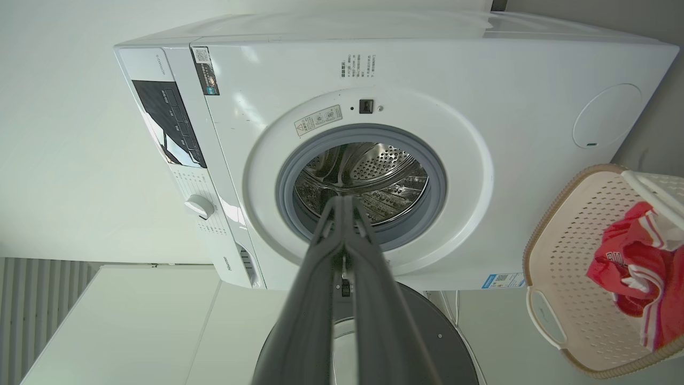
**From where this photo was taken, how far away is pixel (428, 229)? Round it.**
Approx. 60 cm.

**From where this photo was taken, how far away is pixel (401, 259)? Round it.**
Approx. 66 cm.

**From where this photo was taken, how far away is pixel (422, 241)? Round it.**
Approx. 62 cm.

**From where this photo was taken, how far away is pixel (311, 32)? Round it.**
Approx. 38 cm.

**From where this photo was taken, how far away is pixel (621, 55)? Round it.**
Approx. 35 cm.

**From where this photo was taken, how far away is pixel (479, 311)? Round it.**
Approx. 102 cm.

